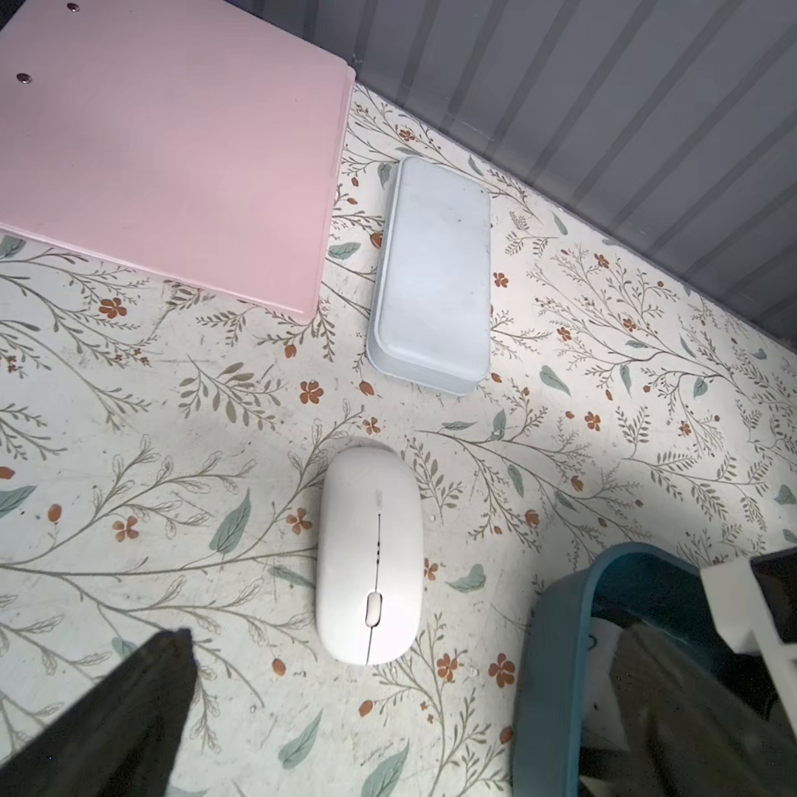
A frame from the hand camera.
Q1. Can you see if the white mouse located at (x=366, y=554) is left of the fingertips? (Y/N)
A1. Y.

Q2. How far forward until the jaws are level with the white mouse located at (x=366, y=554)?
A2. 11 cm.

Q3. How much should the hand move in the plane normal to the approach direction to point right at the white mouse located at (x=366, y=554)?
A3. Left: 2 cm / down: 9 cm.

